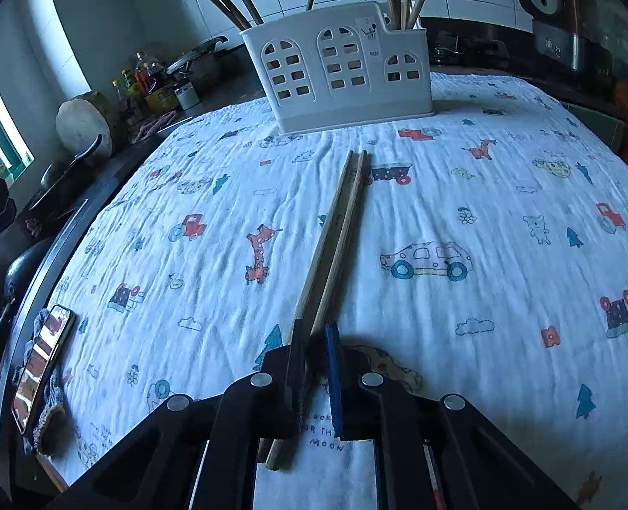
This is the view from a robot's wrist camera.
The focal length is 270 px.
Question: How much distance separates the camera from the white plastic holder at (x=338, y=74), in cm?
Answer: It's about 23.8 cm away.

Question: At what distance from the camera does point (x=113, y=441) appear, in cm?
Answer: 10.9 cm or so.

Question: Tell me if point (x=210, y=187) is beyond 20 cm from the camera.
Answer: Yes.

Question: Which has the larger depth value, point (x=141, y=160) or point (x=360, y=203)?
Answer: Point (x=141, y=160) sits farther back.

